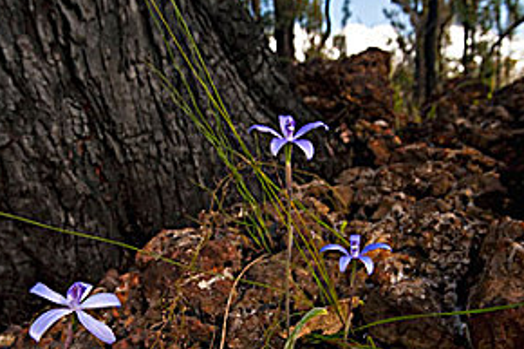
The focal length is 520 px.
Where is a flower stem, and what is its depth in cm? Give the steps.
Pixel: (288, 237)
Edges: (286, 331), (288, 145)
Span in the image = sqrt((288 - 286)**2 + (331 - 145)**2) = 186 px
Physical span ~ 12.6 cm
Distance from the camera = focal length * physical span / span in the image = 520 * 12.6 / 186 = 35.2 cm
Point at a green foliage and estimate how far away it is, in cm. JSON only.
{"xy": [299, 333], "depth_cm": 34.8}
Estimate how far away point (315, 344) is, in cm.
38.8
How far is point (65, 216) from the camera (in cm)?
48.3
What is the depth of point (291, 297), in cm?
40.9
